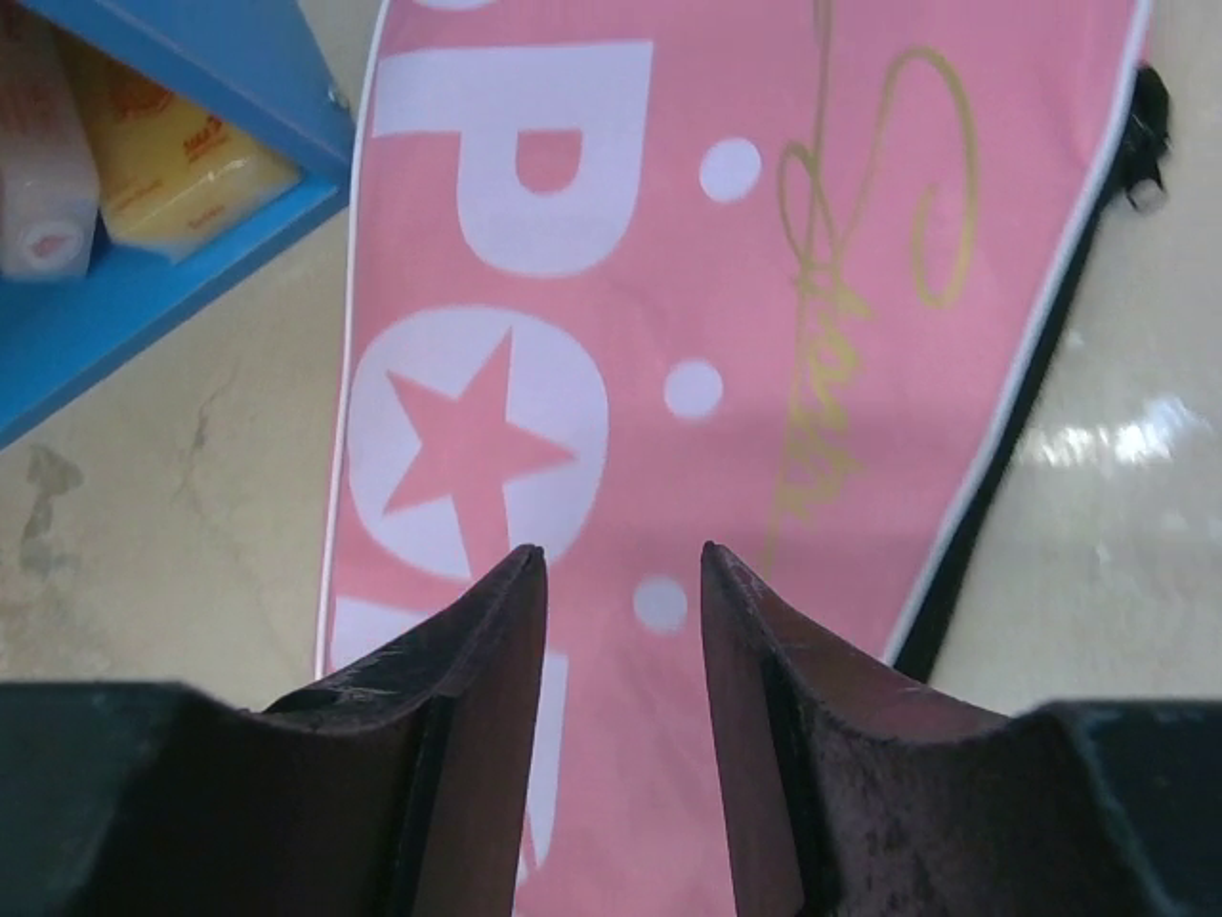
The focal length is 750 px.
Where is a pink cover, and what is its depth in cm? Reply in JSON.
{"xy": [707, 268], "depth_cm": 22.1}
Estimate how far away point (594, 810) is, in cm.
23.9
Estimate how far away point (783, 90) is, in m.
0.21
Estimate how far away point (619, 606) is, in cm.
23.3
